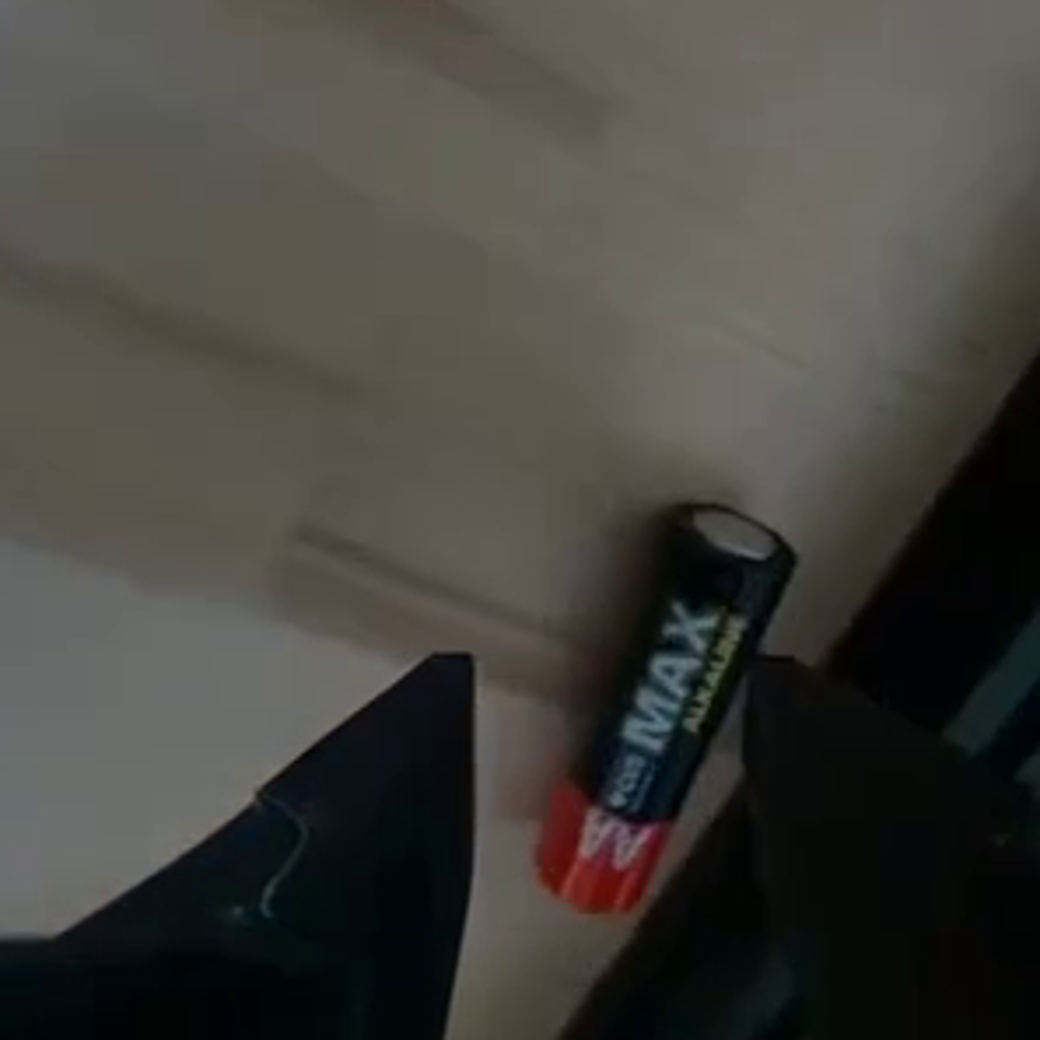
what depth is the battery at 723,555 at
roughly 12.1 cm
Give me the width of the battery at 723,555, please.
roughly 1.2 cm
